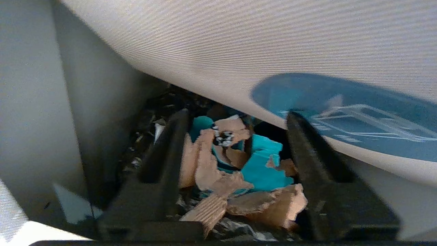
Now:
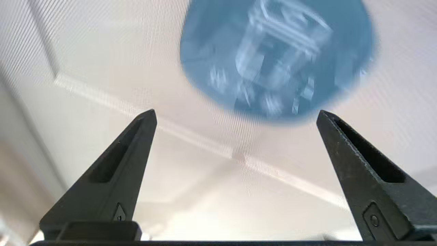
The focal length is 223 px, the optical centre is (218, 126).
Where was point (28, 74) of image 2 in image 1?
out of view
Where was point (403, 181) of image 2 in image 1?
on the gripper
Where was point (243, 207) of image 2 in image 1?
out of view
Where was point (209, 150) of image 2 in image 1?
out of view
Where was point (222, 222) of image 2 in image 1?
out of view
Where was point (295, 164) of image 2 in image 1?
out of view
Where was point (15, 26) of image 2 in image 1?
out of view
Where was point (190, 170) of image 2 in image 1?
out of view
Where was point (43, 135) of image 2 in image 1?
out of view
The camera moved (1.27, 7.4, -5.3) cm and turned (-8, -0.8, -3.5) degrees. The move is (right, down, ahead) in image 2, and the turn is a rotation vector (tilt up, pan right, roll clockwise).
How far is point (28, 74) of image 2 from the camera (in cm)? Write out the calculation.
Same point in image 1: out of view, so can't triangulate
Estimated depth ~ 17.4 cm
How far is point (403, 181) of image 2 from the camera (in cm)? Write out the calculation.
Same point in image 1: it moves with the camera, so can't triangulate
Estimated depth ~ 7.5 cm
